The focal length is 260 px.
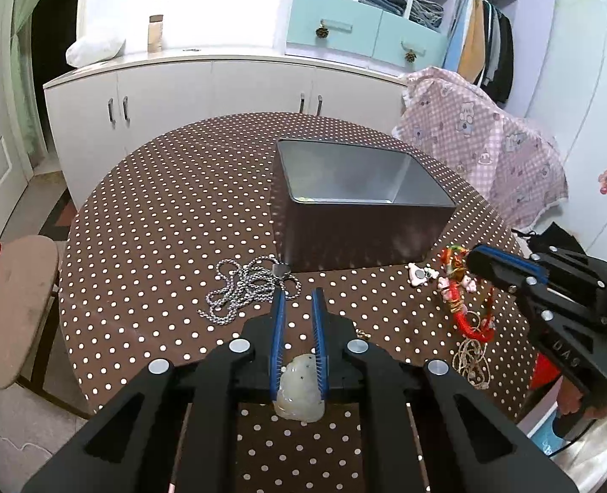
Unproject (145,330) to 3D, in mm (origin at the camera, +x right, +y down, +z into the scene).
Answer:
(-104, 57, 145)

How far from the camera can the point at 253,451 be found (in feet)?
0.360

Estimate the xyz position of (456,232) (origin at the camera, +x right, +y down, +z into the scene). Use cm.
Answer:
(18.5, -1.5, 27.9)

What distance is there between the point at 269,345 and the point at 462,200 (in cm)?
36.8

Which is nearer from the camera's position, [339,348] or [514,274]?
[339,348]

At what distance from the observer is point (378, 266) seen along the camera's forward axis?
0.221 meters

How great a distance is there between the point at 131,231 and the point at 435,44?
4.325 ft

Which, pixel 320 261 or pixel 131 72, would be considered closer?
pixel 320 261

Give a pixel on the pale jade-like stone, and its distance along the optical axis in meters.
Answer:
(299,393), 0.102 meters

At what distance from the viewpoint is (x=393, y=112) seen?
3.188 ft

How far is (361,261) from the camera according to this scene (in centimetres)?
20.9

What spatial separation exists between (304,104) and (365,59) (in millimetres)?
353

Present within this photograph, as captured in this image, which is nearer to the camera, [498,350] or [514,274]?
[514,274]

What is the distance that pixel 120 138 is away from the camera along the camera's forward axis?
0.794 metres

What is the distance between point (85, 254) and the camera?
0.554 ft

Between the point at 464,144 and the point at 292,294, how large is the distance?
890mm

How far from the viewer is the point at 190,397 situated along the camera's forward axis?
6.4 cm

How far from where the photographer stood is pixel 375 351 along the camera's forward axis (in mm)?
76
